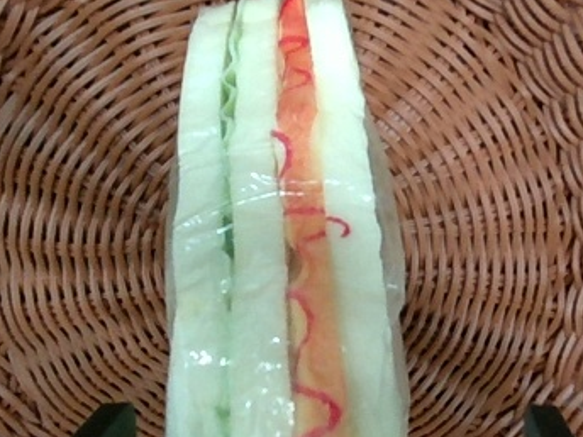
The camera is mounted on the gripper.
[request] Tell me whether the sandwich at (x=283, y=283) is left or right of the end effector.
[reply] left
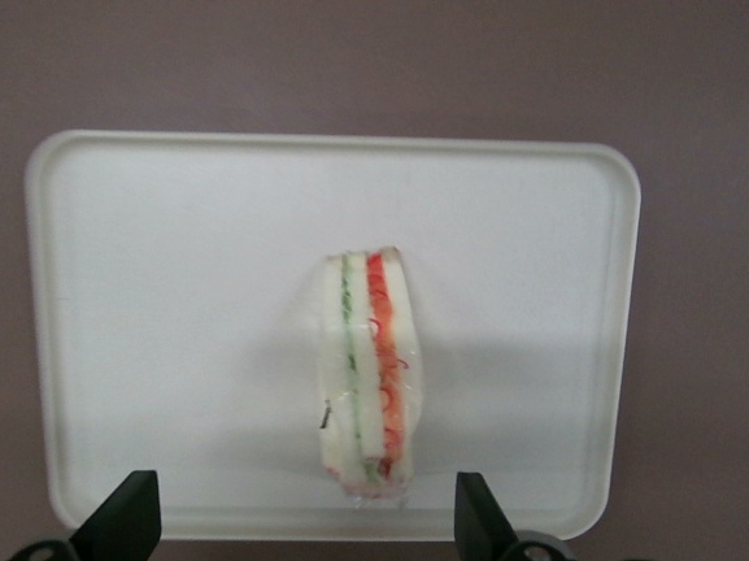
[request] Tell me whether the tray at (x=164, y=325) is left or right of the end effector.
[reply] left
